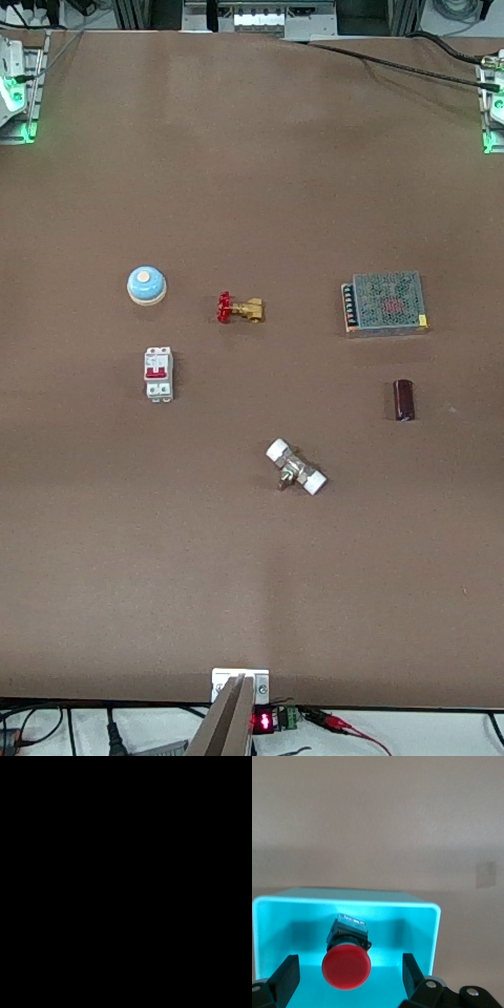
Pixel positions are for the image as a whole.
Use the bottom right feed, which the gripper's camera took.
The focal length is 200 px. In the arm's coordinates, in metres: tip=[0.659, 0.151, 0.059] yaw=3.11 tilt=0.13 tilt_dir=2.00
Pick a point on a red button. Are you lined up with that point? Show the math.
Red button: at (346, 967)
Where the gripper would land: (351, 961)
Offset right in the image ≈ -0.004 m
Offset up in the image ≈ 0.003 m
Image right, in the arm's axes = (cos(yaw), sin(yaw)) = (cos(3.11), sin(3.11)) = (-1.000, 0.032)
Image up, in the arm's axes = (-sin(yaw), cos(yaw)) = (-0.032, -1.000)
Move = offset right × image right + offset up × image up = -0.004 × (-1.000, 0.032) + 0.003 × (-0.032, -1.000) = (0.004, -0.003) m
Goal = tip + move = (0.659, 0.151) + (0.004, -0.003) = (0.663, 0.148) m
Distance to move = √(0.004² + (-0.003)²) = 0.005 m
Lined up (within 0.02 m)? 0.005 < 0.02, so yes
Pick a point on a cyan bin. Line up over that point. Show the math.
Cyan bin: at (347, 900)
Where the gripper would land: (351, 961)
Offset right in the image ≈ -0.002 m
Offset up in the image ≈ 0.051 m
Image right, in the arm's axes = (cos(yaw), sin(yaw)) = (cos(3.11), sin(3.11)) = (-1.000, 0.032)
Image up, in the arm's axes = (-sin(yaw), cos(yaw)) = (-0.032, -1.000)
Move = offset right × image right + offset up × image up = -0.002 × (-1.000, 0.032) + 0.051 × (-0.032, -1.000) = (0.000, -0.051) m
Goal = tip + move = (0.659, 0.151) + (0.000, -0.051) = (0.659, 0.100) m
Distance to move = √(0.000² + (-0.051)²) = 0.051 m
Already lined up (within 0.02 m)? 0.051 ≥ 0.02, so no
